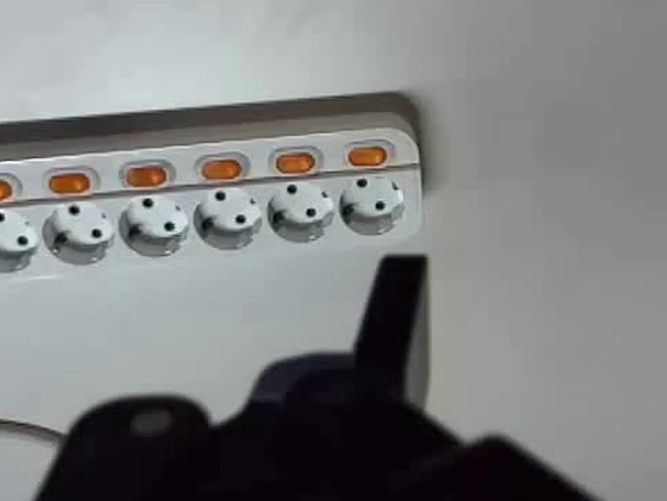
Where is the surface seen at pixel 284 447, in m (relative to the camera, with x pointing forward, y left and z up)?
(0.115, 0.005, -0.021)

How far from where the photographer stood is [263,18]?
0.608m

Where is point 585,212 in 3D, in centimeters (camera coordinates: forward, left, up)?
(66.8, -16.7, 2.5)

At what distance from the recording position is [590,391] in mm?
732

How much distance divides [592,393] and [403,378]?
63.7 centimetres

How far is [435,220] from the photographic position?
2.195ft

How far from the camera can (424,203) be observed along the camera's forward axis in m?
0.663

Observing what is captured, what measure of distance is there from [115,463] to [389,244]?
564 mm

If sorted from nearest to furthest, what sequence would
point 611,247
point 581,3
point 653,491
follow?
point 581,3 < point 611,247 < point 653,491

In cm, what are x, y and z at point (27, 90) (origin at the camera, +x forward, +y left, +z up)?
(62.9, 17.3, 9.4)

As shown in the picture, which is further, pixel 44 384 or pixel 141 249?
pixel 44 384

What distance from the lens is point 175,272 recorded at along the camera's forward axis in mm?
680

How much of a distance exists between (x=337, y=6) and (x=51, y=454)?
1.183 ft

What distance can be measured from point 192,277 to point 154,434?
1.890 ft

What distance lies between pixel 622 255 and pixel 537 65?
152 millimetres

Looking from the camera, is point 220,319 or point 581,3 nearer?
point 581,3

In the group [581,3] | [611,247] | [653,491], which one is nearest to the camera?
[581,3]

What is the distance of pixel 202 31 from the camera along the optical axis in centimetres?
61.2

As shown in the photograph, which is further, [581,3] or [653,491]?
[653,491]

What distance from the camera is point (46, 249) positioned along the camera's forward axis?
63.6cm

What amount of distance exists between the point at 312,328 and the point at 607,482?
0.263 metres

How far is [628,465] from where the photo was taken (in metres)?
0.764

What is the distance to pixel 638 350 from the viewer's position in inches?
28.29
